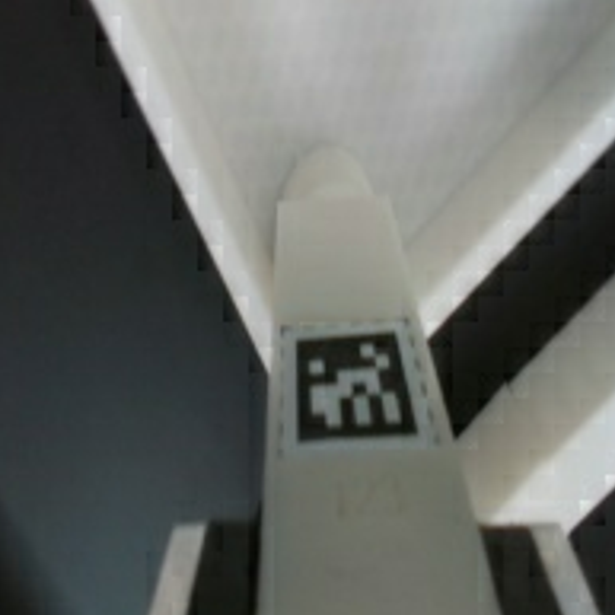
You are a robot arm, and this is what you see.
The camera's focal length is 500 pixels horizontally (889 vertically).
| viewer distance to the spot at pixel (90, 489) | 19.3 cm |
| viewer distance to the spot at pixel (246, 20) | 15.4 cm |
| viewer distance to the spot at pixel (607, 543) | 21.2 cm |
